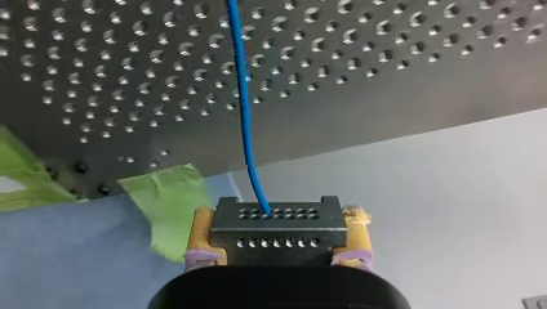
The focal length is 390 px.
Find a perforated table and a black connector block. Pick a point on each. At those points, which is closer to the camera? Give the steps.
Perforated table: at (386, 77), depth ≈ 26.4 cm
Black connector block: at (278, 236), depth ≈ 11.4 cm
Compare the depths: 11.4 < 26.4
Closer to the camera: black connector block
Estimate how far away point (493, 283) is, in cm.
53.8
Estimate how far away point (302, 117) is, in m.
0.289
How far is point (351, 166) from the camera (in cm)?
34.5
